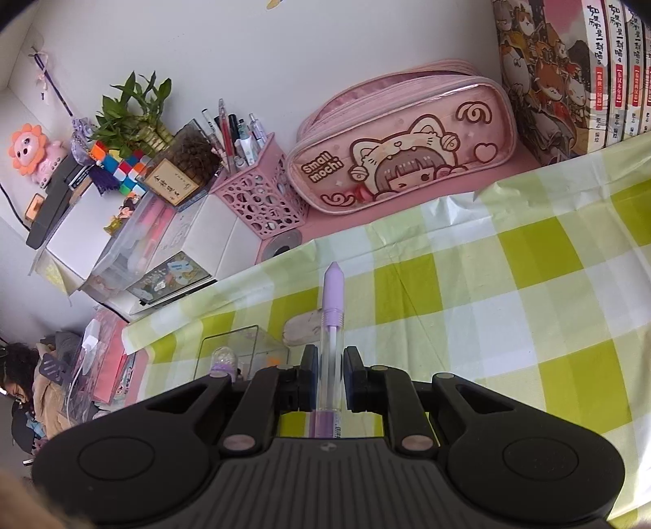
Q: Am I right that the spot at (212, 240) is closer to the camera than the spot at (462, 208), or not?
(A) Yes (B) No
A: (B) No
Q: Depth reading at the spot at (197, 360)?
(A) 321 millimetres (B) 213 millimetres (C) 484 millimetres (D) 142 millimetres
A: (A) 321 millimetres
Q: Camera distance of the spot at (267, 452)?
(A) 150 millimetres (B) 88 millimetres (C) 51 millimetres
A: (C) 51 millimetres
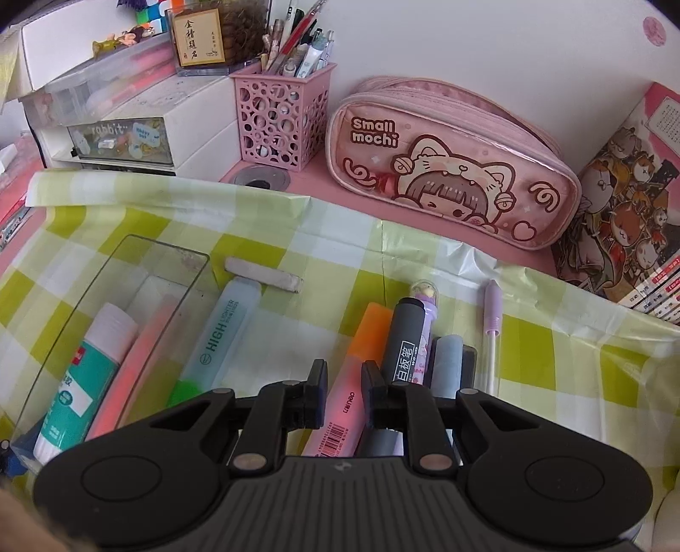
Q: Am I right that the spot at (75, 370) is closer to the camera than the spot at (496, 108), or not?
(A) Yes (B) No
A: (A) Yes
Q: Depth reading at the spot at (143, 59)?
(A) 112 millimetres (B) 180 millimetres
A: (B) 180 millimetres
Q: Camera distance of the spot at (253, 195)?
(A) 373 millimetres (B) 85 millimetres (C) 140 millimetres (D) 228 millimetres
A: (D) 228 millimetres
